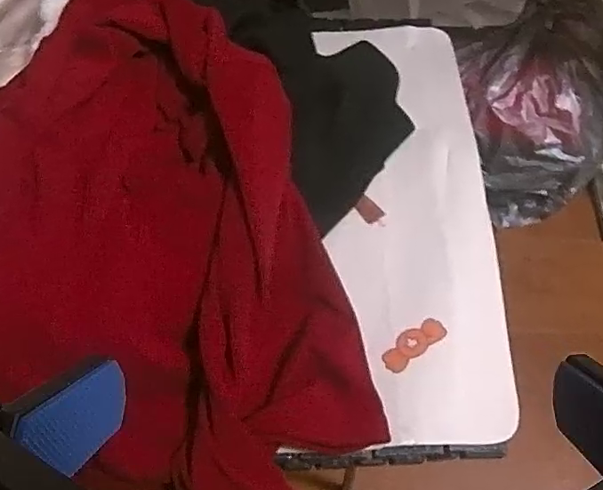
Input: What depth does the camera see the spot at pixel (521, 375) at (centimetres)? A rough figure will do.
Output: 106 cm
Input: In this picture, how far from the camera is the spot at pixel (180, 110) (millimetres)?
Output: 560 mm
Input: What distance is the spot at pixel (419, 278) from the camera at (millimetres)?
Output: 579 mm
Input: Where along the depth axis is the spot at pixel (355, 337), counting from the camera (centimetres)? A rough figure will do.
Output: 53 cm
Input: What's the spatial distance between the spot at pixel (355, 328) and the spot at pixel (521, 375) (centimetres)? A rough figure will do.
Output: 64 cm
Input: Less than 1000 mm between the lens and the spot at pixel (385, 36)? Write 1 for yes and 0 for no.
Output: 1
